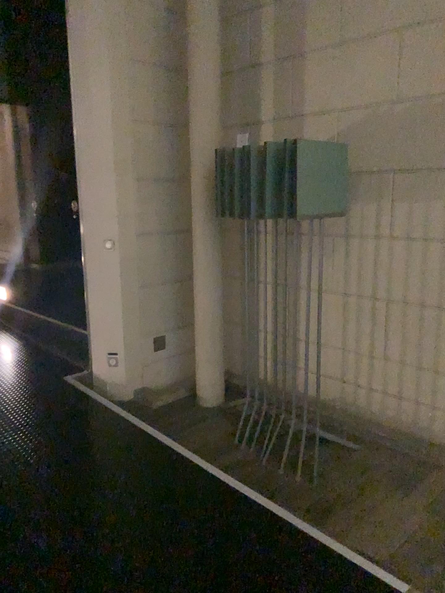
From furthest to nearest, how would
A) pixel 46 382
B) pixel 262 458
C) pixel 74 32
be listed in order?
1. pixel 46 382
2. pixel 74 32
3. pixel 262 458

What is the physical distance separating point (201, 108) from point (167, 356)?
6.28 feet

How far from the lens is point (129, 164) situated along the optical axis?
3.54 meters

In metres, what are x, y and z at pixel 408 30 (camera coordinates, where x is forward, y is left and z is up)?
(2.81, -1.06, 1.48)

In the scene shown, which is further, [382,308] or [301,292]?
[301,292]

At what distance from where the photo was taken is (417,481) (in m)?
2.64

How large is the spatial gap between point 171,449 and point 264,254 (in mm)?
1564

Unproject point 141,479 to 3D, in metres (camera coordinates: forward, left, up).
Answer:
(2.56, 0.42, -0.98)

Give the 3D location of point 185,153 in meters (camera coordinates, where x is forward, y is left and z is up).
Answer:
(3.62, 0.26, 1.01)

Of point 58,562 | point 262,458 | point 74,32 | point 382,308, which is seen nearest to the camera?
point 58,562

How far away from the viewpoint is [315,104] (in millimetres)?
3311

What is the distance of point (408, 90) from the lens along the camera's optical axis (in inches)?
113

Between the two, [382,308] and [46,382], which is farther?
[46,382]

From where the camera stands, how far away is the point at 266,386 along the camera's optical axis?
3678mm

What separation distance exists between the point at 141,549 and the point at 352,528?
964 millimetres

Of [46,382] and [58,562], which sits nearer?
[58,562]

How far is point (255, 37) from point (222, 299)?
1.95 m

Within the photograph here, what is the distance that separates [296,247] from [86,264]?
1607mm

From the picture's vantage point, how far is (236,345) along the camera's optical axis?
3795 mm

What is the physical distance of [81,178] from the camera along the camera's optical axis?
359 centimetres

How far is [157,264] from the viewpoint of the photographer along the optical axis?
3859 millimetres

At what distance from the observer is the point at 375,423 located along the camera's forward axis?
10.8 ft

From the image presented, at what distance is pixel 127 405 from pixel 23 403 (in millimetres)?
700
